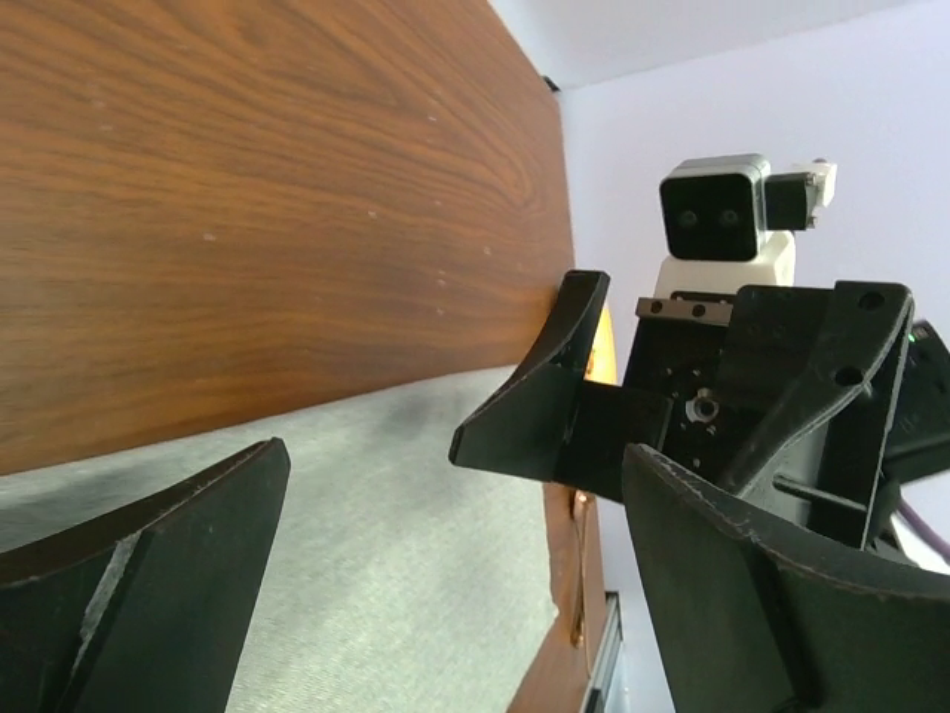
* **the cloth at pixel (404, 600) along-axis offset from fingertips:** 23 millimetres
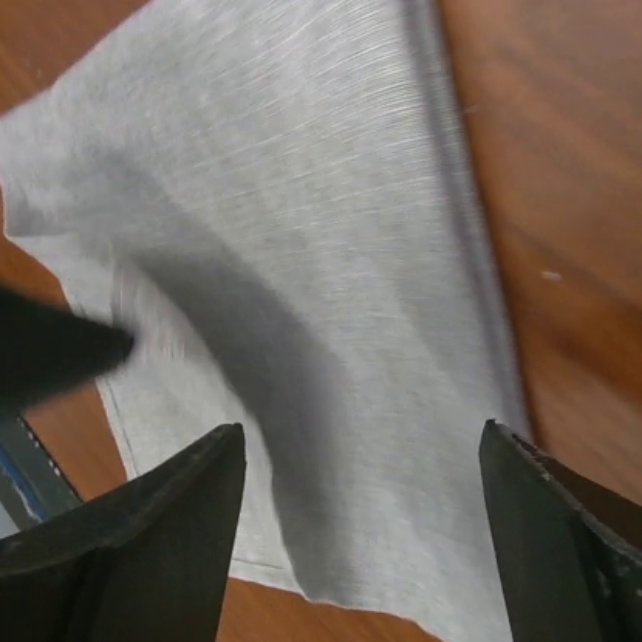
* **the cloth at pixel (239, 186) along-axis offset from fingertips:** 116 millimetres
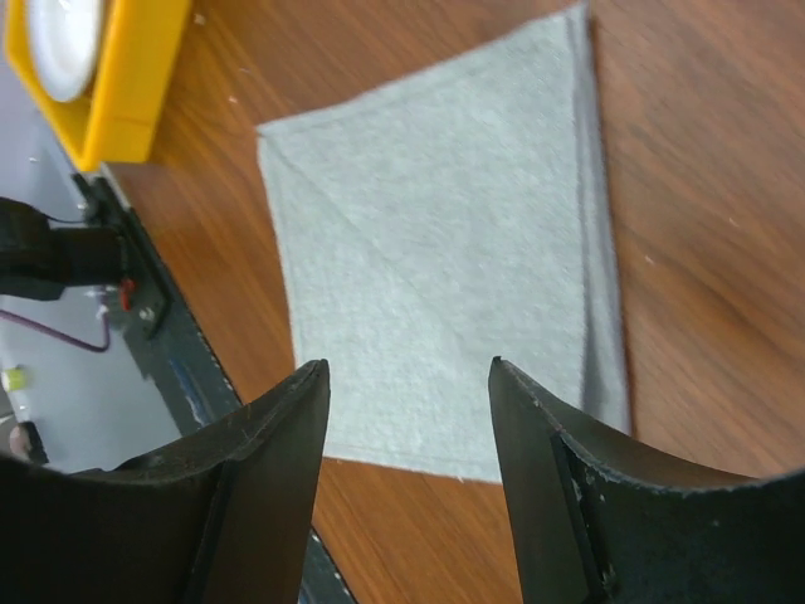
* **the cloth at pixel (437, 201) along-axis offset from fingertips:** 161 millimetres
